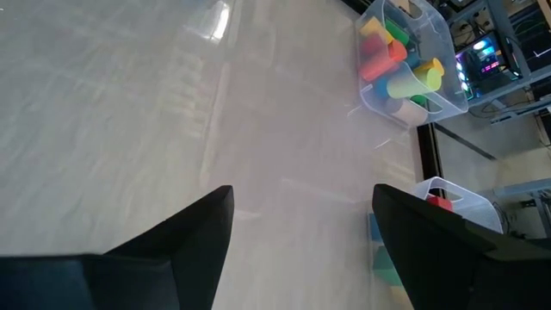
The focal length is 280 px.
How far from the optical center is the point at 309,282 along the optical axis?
0.852ft

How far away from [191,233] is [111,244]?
15.3 centimetres

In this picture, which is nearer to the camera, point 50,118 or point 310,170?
point 50,118

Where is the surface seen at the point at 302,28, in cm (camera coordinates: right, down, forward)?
(3.9, -17.3, 38.2)

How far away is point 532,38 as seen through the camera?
100.85 inches

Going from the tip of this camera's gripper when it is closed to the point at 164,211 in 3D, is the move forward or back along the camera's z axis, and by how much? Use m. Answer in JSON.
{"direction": "forward", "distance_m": 0.103}

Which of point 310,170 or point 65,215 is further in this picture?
point 310,170

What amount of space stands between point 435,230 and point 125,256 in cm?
7.3

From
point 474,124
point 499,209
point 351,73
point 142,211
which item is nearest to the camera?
point 142,211

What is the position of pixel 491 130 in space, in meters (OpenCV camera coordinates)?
(2.382, -0.269, 3.032)

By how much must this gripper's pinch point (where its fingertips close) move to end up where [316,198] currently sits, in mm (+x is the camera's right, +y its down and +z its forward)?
(35, 28, 188)

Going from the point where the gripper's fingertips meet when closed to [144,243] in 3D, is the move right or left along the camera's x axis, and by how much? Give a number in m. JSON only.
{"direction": "left", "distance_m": 0.040}

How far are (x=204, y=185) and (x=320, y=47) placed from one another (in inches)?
10.43

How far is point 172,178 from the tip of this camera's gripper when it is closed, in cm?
14.6

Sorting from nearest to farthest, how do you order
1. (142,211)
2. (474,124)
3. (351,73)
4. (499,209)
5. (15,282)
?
(15,282), (142,211), (351,73), (499,209), (474,124)

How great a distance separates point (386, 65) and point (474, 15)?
3.708 meters

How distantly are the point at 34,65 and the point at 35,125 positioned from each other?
4.6 cm

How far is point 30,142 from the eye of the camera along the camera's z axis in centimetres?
18.1

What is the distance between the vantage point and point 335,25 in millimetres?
430

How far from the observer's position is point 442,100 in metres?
0.351

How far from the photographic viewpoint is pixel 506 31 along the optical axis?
2604 millimetres

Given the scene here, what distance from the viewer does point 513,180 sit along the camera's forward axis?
9.520ft

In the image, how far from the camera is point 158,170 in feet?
0.720

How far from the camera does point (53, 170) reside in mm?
183

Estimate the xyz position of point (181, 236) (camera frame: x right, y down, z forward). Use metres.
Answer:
(-0.022, 0.019, 0.067)

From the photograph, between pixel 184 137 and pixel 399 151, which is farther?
pixel 399 151

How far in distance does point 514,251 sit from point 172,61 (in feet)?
0.878
